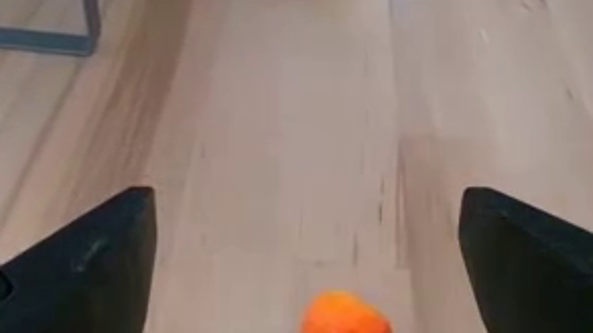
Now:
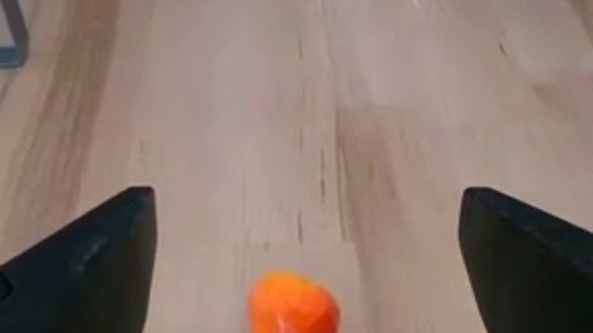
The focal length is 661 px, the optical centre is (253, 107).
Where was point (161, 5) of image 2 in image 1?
[231, 11]
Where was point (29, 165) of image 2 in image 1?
[91, 155]
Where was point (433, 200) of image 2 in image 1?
hidden
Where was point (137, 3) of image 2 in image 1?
[207, 6]
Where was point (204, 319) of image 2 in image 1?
[253, 329]
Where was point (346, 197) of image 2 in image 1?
[403, 225]
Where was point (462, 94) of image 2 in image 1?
[527, 135]
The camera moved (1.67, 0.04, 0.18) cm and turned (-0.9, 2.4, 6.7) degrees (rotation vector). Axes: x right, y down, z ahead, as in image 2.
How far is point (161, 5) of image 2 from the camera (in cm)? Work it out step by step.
Same point in image 1: (231, 11)
Lens distortion: small
Corrected for the turn = (231, 11) rotated by (0.9, -2.4, -6.7) degrees = (191, 5)
Disparity in x = 191 - 161 = 30 px
Pixels from centre = 191 - 253 = -62 px
Depth = (focal length * move right - pixels from centre * move ahead) / disparity = (661 * 1.67 - (-62) * 0.18) / 30 = (1103.87 - (-11.16)) / 30 = 1115.03 / 30 = 37.2 cm
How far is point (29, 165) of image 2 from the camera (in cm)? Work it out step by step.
Same point in image 1: (91, 155)
Lens distortion: small
Corrected for the turn = (91, 155) rotated by (0.9, -2.4, -6.7) degrees = (68, 165)
Disparity in x = 68 - 29 = 39 px
Pixels from centre = 68 - 253 = -185 px
Depth = (focal length * move right - pixels from centre * move ahead) / disparity = (661 * 1.67 - (-185) * 0.18) / 39 = (1103.87 - (-33.3)) / 39 = 1137.17 / 39 = 29.2 cm
